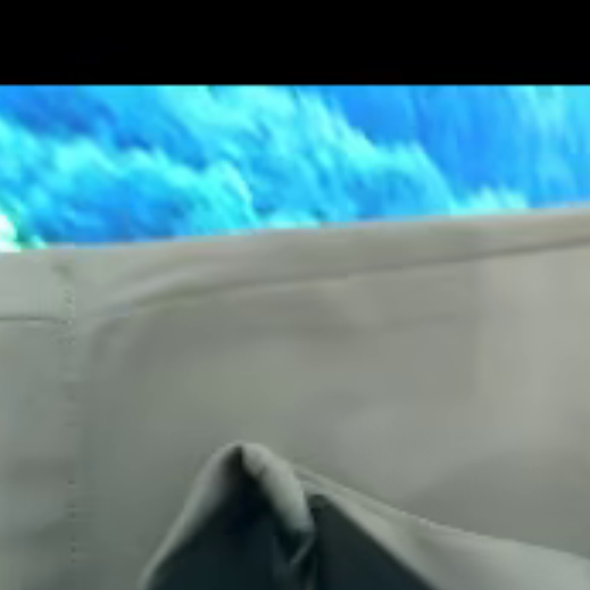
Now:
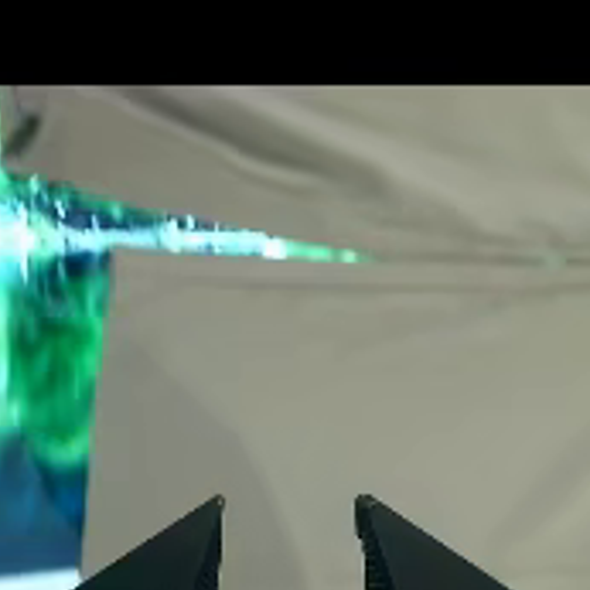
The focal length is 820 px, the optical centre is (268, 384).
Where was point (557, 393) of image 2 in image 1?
out of view
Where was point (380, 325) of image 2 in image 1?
out of view
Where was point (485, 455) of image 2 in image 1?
out of view
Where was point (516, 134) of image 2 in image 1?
out of view
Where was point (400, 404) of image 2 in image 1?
out of view
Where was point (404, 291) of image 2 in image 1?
out of view
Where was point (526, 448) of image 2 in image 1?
out of view
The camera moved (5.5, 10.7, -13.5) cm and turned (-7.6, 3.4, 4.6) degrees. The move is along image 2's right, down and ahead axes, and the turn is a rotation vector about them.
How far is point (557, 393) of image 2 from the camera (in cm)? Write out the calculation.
In image 1: out of view, so can't triangulate
Estimated depth ~ 41.4 cm
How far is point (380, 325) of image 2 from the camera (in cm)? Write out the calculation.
In image 1: out of view, so can't triangulate
Estimated depth ~ 38.6 cm
